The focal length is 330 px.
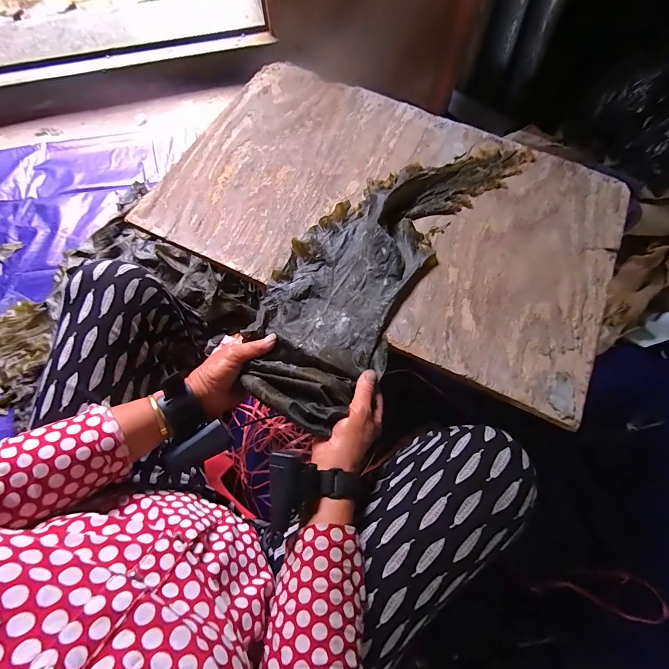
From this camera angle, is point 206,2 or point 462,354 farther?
point 206,2

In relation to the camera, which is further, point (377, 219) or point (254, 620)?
point (377, 219)

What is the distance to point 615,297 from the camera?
2.596 ft

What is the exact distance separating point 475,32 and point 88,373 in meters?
1.270

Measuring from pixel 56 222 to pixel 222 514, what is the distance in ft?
3.693

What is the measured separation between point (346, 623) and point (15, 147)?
1.646 metres

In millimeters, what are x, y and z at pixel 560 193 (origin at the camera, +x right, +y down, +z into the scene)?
(372, -232, 541)

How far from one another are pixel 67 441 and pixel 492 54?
1449 millimetres

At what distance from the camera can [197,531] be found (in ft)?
0.998

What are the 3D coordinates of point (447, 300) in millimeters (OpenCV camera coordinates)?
(159, -48, 463)

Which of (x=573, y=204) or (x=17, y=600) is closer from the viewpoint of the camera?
(x=17, y=600)

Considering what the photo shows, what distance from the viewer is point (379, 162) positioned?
22.13 inches

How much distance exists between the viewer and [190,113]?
1.162 m

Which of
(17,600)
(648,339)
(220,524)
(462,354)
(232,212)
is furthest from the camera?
(648,339)

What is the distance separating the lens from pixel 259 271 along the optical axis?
481mm

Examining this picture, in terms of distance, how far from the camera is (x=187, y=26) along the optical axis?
119.5 cm

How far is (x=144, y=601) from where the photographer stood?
0.207m

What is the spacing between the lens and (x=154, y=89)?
3.960 ft

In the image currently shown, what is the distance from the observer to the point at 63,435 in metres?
0.303

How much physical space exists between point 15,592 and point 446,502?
0.320 metres

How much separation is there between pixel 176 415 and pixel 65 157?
4.122 feet

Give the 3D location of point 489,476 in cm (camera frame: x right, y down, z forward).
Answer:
(15.2, 14.0, 32.2)

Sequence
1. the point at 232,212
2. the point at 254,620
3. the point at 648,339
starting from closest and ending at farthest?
the point at 254,620, the point at 232,212, the point at 648,339
